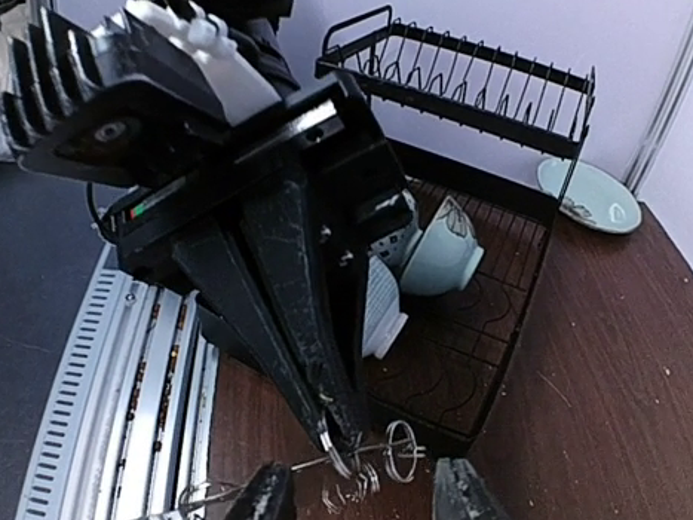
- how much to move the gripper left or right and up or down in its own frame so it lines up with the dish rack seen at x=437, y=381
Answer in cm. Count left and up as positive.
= [-7.6, -24.6]
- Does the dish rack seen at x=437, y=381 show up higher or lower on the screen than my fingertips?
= higher
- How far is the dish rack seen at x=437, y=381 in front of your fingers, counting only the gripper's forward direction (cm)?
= 30.1
